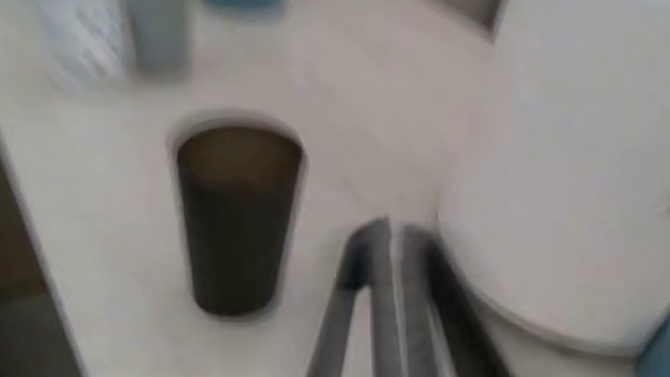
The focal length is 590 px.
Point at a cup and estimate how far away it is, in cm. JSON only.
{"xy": [238, 216], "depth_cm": 33.2}
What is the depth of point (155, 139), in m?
0.554
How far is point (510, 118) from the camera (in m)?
0.362
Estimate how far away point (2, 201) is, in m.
1.250
